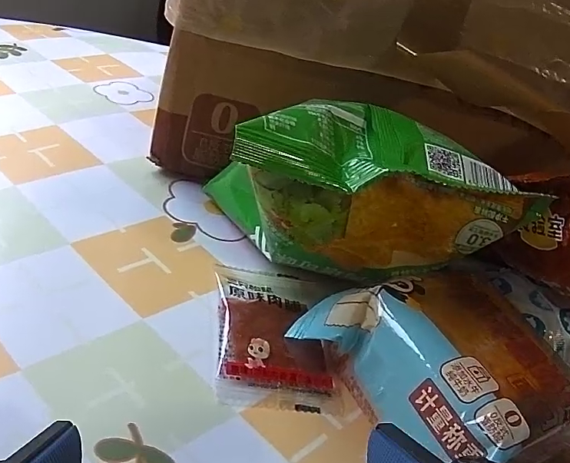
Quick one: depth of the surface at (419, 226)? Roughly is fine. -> About 0.21 m.
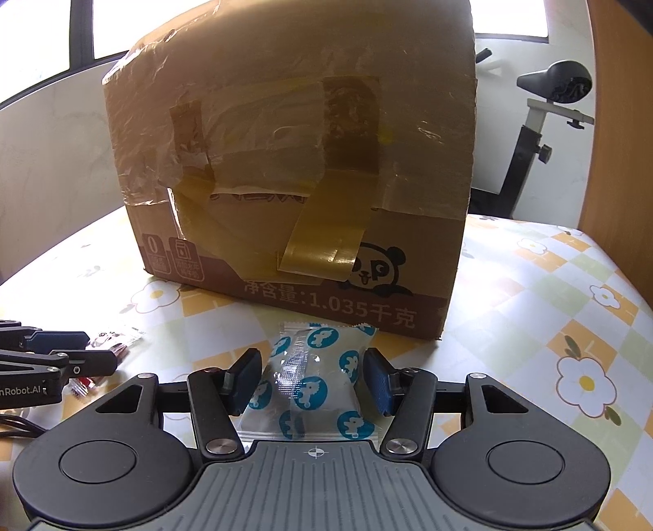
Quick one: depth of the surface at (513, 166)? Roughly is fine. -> About 0.70 m.
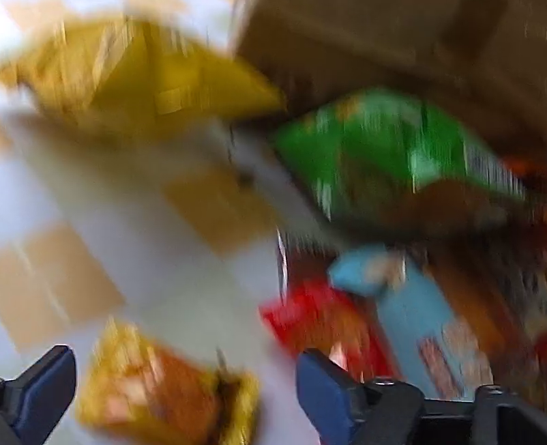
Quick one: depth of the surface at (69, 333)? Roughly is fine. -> About 0.18 m.
